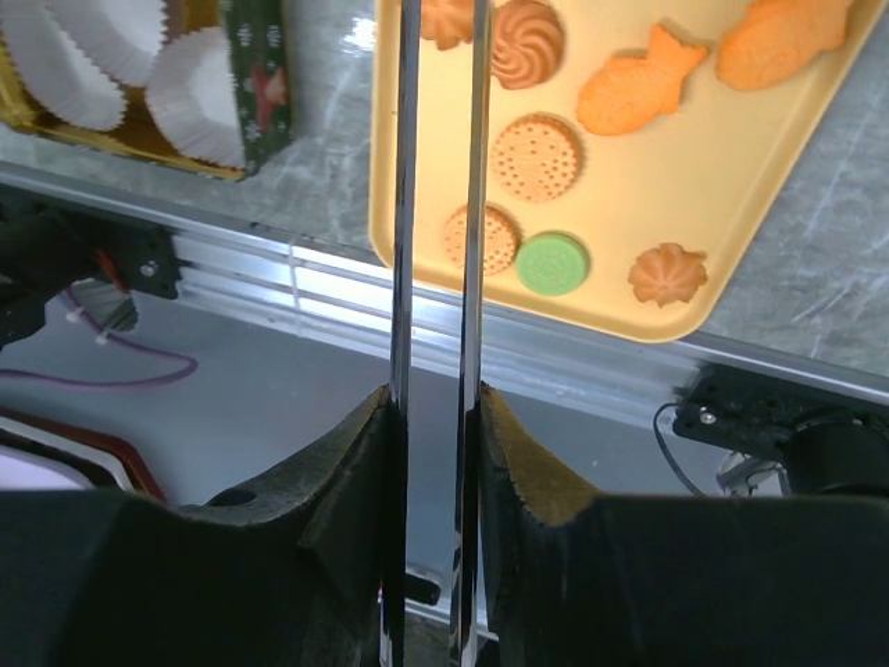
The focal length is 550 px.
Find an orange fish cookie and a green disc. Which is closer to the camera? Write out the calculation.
Orange fish cookie: at (625, 96), depth ≈ 26.5 cm
Green disc: at (550, 263), depth ≈ 34.4 cm
Depths: 26.5 < 34.4
Closer to the camera: orange fish cookie
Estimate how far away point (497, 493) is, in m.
0.08
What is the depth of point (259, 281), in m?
0.43
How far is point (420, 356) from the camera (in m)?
0.44
